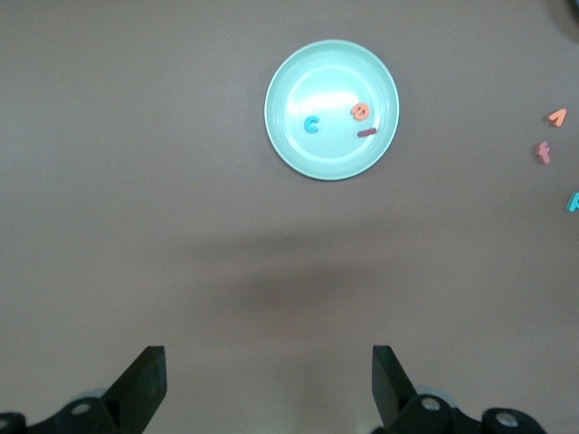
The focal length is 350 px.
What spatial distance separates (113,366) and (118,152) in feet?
1.225

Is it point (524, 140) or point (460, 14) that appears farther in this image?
point (524, 140)

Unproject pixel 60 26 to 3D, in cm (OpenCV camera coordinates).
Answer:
(-34.3, -28.7, 51.3)

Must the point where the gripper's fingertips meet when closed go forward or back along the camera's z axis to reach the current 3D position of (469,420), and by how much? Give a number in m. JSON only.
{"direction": "back", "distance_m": 0.060}

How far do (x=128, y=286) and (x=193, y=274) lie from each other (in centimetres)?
11.3

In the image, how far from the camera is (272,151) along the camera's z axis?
548 mm

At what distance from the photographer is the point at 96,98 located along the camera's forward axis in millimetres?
532

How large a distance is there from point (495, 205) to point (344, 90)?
12.10 inches

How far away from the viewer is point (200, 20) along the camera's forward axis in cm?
51.3

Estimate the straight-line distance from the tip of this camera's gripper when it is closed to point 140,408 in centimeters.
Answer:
5.9

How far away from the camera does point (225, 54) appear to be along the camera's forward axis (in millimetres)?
522

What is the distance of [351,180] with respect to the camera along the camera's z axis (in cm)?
55.7

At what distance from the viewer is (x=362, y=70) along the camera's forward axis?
0.518 meters

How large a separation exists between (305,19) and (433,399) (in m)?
0.540

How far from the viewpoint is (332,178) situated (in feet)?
1.755

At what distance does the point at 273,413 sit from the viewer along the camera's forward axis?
63.2cm

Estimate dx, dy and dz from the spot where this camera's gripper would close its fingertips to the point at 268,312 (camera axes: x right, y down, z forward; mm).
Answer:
(-31, 93, 432)

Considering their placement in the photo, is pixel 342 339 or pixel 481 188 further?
pixel 342 339

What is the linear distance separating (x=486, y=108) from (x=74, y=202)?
26.26 inches

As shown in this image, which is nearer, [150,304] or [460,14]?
[460,14]

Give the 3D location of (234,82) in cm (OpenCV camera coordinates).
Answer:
(-8.7, -21.0, 52.9)

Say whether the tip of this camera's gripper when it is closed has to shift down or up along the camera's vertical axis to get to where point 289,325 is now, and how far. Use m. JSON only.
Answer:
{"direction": "down", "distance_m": 0.116}

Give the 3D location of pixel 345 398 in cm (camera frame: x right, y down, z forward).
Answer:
(9.5, 31.9, 62.7)

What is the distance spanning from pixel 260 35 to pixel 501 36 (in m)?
0.361

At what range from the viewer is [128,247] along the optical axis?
0.574m
